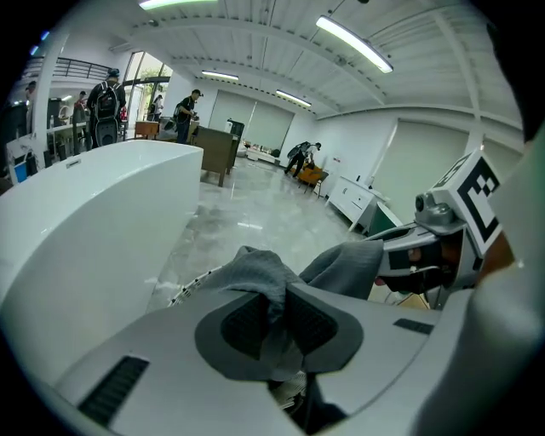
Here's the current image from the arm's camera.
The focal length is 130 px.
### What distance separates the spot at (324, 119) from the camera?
~4162 millimetres

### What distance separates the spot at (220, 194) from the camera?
~1531 millimetres

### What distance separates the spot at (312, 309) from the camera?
~72 millimetres

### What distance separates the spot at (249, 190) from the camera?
~2002 millimetres

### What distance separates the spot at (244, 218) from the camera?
~1295 millimetres

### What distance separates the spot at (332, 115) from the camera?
~3556 millimetres

